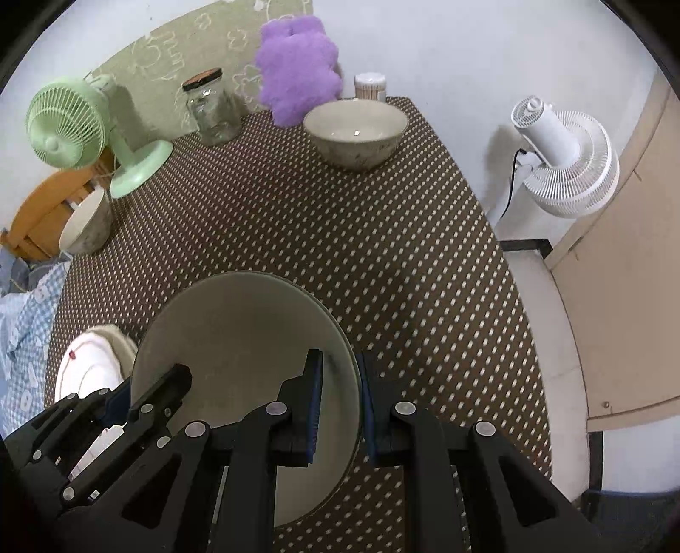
Q1. is the camera less than 6.4 inches away from the spot at pixel (177,366)
A1. Yes.

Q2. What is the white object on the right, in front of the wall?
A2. An electric fan.

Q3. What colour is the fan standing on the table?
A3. The fan on the table is light green.

Q4. How far does the camera sit from the spot at pixel (428,314)?
A4. 8.9 inches.

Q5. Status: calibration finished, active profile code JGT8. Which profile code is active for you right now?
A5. My active profile code is JGT8.

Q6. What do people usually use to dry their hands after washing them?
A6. A towel.

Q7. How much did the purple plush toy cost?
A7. Can't tell from the photo.

Q8. Let me know the depth of the pale floor at (557,340).
A8. 33.7 inches.

